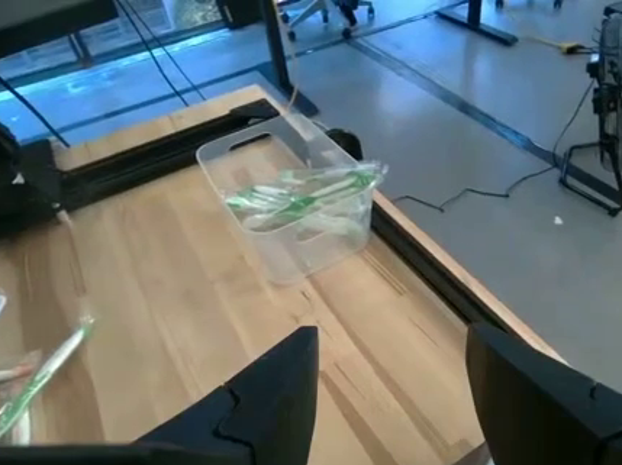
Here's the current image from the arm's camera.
1. What's the straight-line gap from fingertip to the toothbrush at column 13, row 410?
[a] 63 mm
[b] 228 mm
[c] 434 mm
[d] 120 mm
[c] 434 mm
